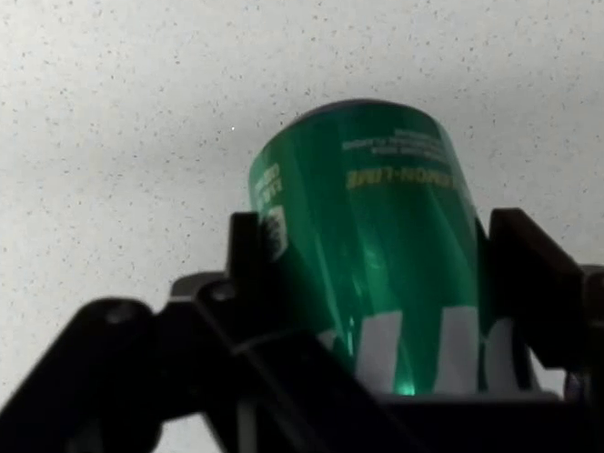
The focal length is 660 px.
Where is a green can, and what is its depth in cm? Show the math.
Pixel: (377, 264)
Edges: (291, 293), (479, 230)
Span in pixels = sqrt((479 - 291)^2 + (293 - 230)^2) = 198 px
True span: about 4.5 cm
Distance = focal length * true span / span in pixels = 660 * 4.5 / 198 = 15.0 cm
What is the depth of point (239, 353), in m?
0.100
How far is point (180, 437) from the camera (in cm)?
58.3
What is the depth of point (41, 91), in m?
0.483
